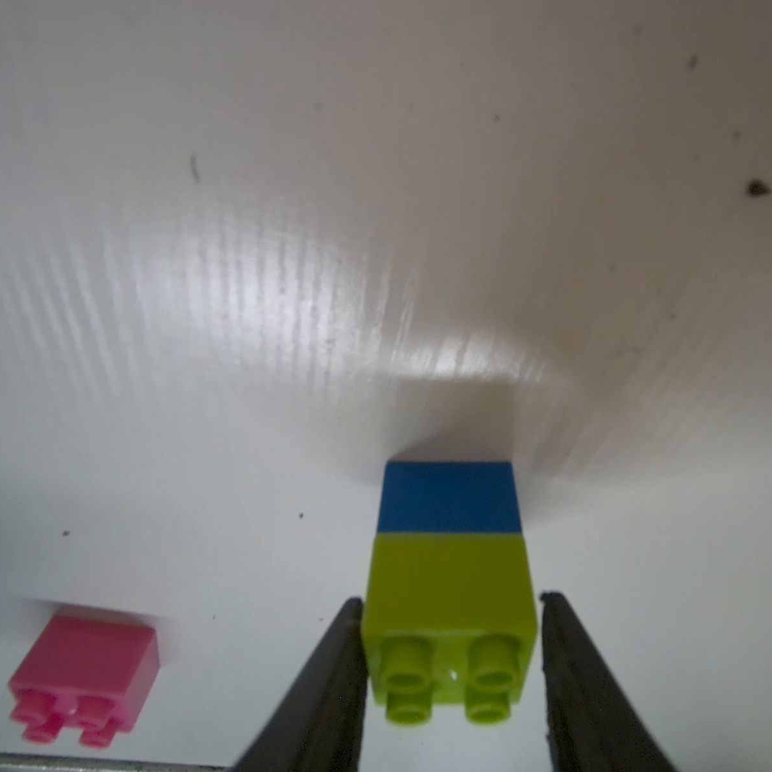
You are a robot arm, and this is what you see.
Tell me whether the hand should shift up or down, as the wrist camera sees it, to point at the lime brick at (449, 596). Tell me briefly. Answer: Looks like up.
